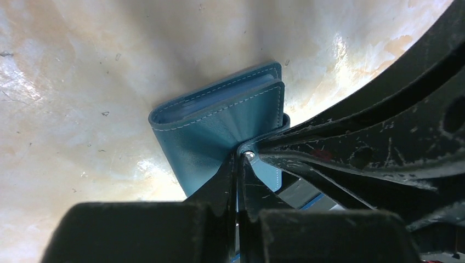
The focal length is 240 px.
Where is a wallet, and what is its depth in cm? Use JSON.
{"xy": [212, 123], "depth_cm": 12.1}
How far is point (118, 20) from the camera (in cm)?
9.2
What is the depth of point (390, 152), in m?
0.067
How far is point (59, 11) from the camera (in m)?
0.083
